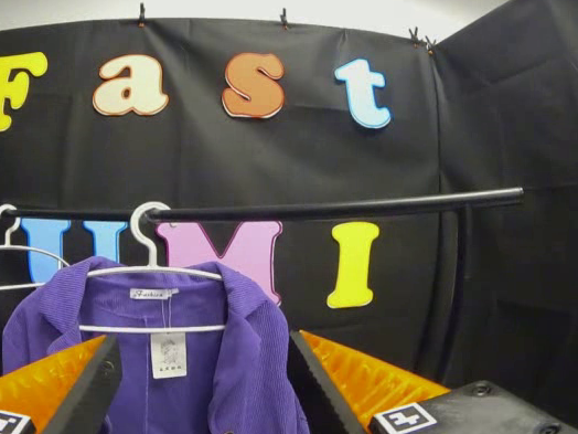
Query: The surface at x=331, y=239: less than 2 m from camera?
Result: Yes.
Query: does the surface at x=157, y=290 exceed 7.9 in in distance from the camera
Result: Yes.
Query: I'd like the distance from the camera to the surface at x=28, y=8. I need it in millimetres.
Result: Approximately 946 mm.
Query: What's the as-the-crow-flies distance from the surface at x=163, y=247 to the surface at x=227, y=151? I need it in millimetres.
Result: Approximately 336 mm.
